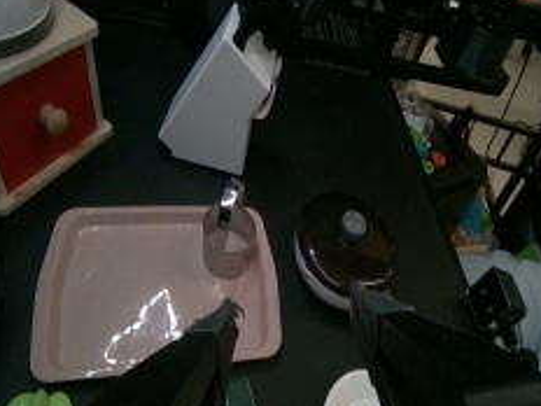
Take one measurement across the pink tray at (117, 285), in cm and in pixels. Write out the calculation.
True size ≈ 19.9 cm
Opposite edges: (36, 298), (273, 276)
Size in pixels = √((273 − 36)² + (298 − 276)²) = 238 px
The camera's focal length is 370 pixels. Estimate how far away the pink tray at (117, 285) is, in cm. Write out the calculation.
Distance from the camera = focal length × true size ÷ size in pixels = 370 × 19.9 ÷ 238 = 30.9 cm
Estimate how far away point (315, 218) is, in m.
0.371
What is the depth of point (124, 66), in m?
0.485
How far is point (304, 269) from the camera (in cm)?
35.0
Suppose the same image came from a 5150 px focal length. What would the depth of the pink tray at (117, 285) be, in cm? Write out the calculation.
Distance from the camera = focal length × true size ÷ size in pixels = 5150 × 19.9 ÷ 238 = 430.6 cm
